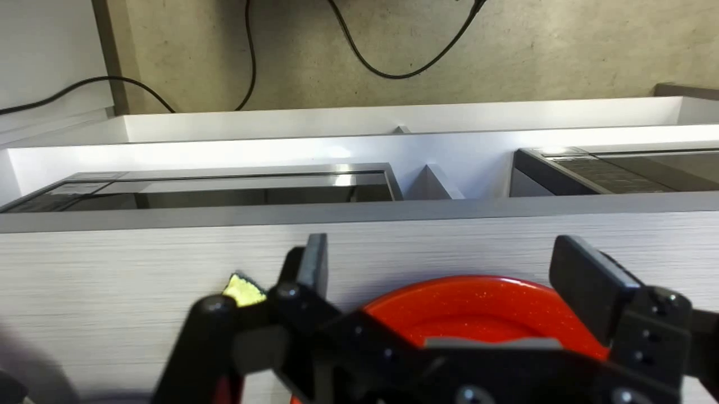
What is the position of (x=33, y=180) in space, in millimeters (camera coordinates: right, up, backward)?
(-588, 39, -746)

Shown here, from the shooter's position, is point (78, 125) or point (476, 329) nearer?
point (476, 329)

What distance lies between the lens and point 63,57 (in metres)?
0.889

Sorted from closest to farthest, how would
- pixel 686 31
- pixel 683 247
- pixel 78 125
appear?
pixel 683 247, pixel 78 125, pixel 686 31

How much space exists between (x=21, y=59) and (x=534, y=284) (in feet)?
3.133

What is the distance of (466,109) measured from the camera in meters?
1.051

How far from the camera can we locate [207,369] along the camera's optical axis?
0.087 metres

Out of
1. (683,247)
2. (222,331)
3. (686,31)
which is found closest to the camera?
(222,331)

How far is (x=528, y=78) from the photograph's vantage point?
3.741ft

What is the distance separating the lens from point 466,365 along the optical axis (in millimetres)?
90

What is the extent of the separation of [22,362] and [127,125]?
2.921ft

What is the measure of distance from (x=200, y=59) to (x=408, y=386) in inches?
46.60

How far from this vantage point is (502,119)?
1057mm

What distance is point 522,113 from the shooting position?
3.450ft

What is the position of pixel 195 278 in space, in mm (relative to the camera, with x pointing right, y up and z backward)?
(-115, -54, -292)

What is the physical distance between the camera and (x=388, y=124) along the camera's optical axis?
3.496 ft

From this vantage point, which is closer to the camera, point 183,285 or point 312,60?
point 183,285

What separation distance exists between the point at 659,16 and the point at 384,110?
774 mm

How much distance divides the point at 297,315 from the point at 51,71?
1017 mm

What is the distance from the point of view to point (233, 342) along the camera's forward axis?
0.096 m

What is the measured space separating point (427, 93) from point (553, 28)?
0.365 m

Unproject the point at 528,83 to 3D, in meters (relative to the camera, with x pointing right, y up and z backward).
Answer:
(0.473, 0.330, -1.147)

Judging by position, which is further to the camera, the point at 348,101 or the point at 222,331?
the point at 348,101
